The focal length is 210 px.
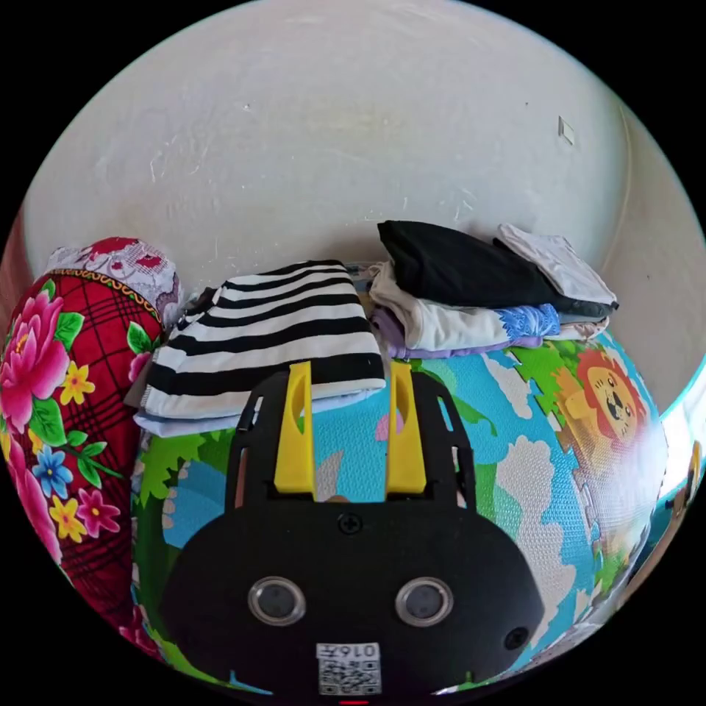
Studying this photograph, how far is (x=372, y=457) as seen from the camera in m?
0.30

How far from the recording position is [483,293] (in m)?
0.37

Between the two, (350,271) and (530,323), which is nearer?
(530,323)

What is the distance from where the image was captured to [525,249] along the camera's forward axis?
490mm

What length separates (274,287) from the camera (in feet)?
1.72

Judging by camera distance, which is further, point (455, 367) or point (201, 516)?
point (455, 367)

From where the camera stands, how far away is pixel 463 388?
1.290 feet

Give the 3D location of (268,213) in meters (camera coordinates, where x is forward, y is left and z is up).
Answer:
(0.497, 0.260, 0.438)

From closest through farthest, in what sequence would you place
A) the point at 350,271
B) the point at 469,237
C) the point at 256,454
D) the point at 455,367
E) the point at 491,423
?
the point at 256,454 → the point at 491,423 → the point at 455,367 → the point at 469,237 → the point at 350,271

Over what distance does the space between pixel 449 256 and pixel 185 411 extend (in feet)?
2.01

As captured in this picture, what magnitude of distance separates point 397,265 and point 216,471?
1.629ft

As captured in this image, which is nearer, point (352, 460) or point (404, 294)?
point (352, 460)

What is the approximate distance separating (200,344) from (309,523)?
447 mm

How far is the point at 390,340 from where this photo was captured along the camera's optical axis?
1.330 ft

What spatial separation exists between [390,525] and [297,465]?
37 mm

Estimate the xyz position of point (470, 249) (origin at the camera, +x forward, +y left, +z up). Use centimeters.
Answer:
(45.8, -30.5, 29.5)

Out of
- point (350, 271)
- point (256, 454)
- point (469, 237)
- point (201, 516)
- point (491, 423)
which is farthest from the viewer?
point (350, 271)

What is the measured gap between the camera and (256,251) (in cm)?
57.5

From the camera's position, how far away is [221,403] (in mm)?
297

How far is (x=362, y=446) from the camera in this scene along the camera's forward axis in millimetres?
317

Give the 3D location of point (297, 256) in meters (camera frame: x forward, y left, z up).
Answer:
(0.626, 0.194, 0.346)

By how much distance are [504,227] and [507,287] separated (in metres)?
0.43

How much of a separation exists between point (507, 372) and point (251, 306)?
25.22 inches
